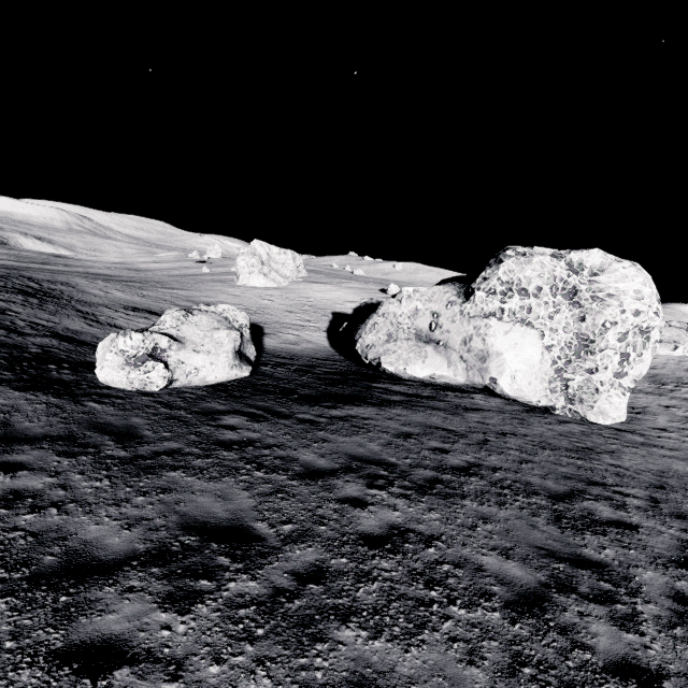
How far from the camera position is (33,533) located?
4418 mm

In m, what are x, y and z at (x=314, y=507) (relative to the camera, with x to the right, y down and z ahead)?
(-0.52, 2.90, 6.08)

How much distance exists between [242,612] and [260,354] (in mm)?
18771

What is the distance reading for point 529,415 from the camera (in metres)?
14.9

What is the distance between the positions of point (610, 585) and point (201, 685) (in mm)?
5964

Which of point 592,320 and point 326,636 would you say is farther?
point 592,320

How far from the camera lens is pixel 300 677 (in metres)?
3.33

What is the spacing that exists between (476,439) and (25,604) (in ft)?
35.2

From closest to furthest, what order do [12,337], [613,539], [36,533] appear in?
[36,533] < [613,539] < [12,337]

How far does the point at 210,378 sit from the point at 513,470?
9.78 metres

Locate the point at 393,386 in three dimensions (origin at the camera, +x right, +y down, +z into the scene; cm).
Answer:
(253, 215, 1742)

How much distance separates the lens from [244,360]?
1406cm

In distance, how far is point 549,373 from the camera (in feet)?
47.9

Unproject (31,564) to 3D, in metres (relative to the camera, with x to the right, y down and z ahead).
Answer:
(-3.62, 2.56, 3.98)

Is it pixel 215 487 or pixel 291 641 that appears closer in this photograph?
pixel 291 641

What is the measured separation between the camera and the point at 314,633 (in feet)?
12.4

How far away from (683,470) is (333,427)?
11.3 meters

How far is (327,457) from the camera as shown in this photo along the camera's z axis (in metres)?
8.15

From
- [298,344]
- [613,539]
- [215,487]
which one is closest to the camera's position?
[215,487]

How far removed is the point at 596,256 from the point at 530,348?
4.68 metres

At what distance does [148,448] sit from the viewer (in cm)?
709

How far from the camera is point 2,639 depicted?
3.19 metres

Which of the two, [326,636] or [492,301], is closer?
[326,636]
